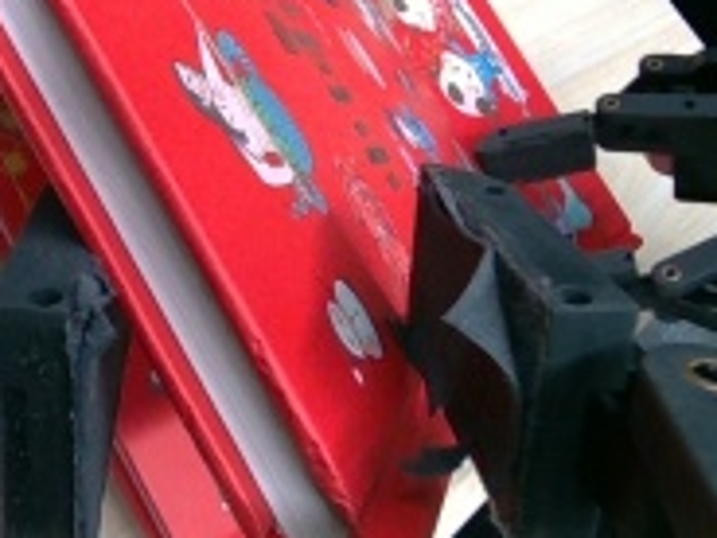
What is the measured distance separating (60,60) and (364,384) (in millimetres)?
50

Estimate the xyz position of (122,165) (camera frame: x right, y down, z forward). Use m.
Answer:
(-0.025, -0.011, 0.086)

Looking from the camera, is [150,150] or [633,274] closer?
[150,150]

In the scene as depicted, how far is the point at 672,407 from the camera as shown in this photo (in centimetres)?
7.3

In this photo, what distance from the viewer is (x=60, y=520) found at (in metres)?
0.079

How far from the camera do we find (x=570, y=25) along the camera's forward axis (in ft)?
1.499

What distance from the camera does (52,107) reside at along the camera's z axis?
84 mm

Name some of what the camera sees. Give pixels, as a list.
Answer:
- red book (196, 60)

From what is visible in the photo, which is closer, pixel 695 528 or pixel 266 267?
pixel 695 528

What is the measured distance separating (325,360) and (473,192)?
2.9 centimetres

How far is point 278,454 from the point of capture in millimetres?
87

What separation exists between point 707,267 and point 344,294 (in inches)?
6.83

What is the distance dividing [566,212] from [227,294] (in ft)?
0.916

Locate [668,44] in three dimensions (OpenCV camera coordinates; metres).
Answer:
(0.173, -0.129, 0.511)

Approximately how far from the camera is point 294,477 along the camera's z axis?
0.287 ft

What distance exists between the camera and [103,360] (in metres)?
0.080

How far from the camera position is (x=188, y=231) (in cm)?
8.4
